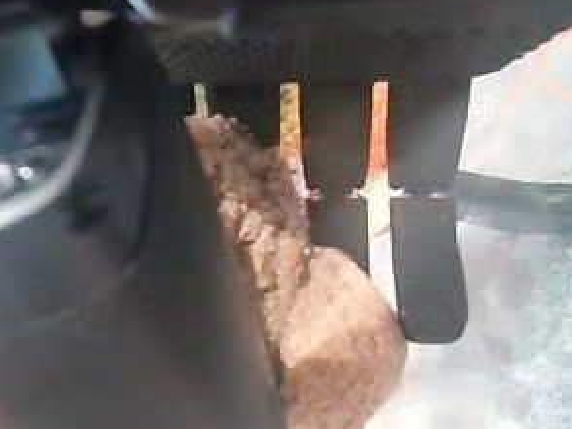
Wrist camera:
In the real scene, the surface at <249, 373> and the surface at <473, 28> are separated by 5.0 cm, point to point.
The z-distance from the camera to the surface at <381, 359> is 10.3 cm.
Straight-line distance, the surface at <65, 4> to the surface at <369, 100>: 6.2 cm.
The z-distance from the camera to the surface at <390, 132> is 11.2 cm.
